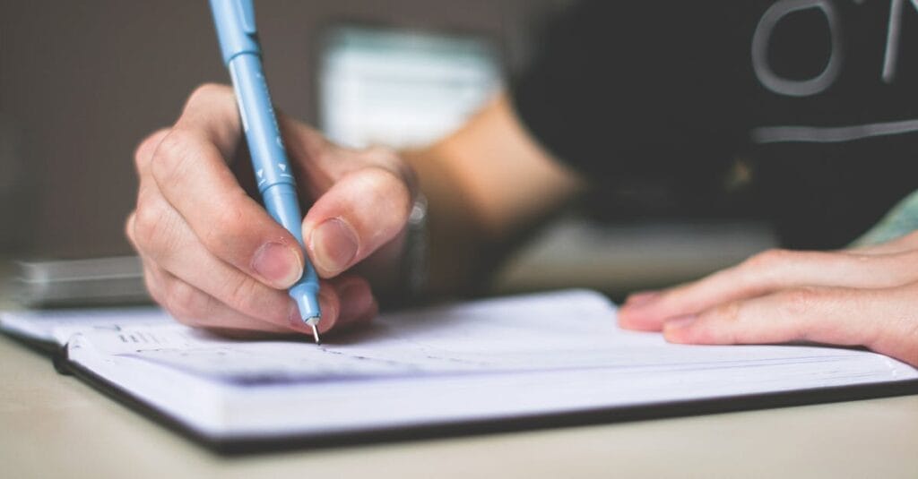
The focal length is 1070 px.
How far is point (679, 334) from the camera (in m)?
0.352
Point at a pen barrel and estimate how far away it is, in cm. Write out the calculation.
Location: (269, 152)
Edges: (239, 55), (316, 310)
Apparent size = √((316 − 239)² + (310 − 55)²) = 266 px
Actual size ≈ 8.6 cm
Depth = focal length × actual size ÷ apparent size = 1070 × 8.6 ÷ 266 = 34.6 cm
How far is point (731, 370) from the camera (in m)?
0.291
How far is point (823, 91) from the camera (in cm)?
46.7
